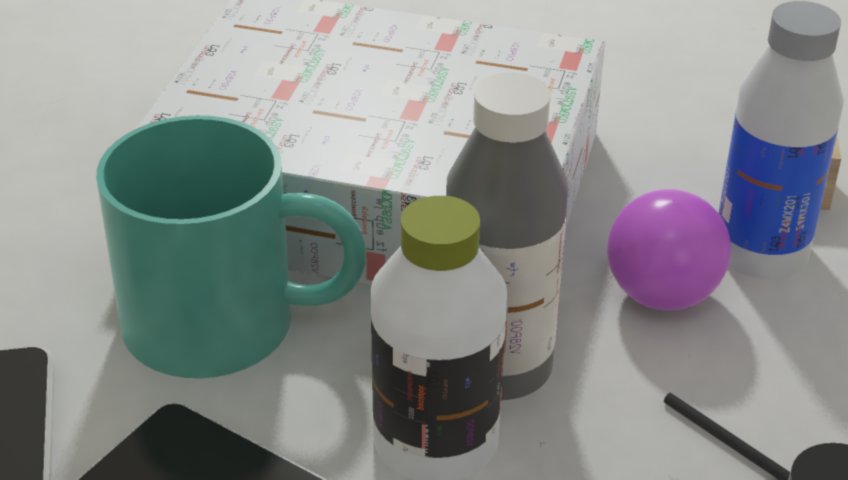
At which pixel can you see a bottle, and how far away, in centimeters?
[517,217], 58.8 centimeters

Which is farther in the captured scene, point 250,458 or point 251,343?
point 251,343

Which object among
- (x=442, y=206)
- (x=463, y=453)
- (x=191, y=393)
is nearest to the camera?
(x=442, y=206)

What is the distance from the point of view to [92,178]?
77.5 centimetres

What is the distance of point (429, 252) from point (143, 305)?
15.4cm

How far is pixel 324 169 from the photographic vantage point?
2.243ft

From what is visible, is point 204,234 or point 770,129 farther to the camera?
point 770,129

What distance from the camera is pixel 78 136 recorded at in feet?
2.64

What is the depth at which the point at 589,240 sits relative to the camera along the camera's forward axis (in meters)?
0.74

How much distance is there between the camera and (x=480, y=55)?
2.501 ft

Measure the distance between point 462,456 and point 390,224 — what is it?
12.7cm

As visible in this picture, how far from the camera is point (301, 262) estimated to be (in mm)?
713

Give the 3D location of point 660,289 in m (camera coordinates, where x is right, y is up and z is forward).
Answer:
(0.107, -0.022, 0.668)

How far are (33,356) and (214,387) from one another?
82 millimetres

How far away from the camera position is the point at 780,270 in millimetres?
714

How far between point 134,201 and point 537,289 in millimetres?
191

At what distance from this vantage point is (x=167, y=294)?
0.63 m

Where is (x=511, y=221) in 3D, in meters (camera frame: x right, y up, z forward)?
(0.035, 0.007, 0.588)
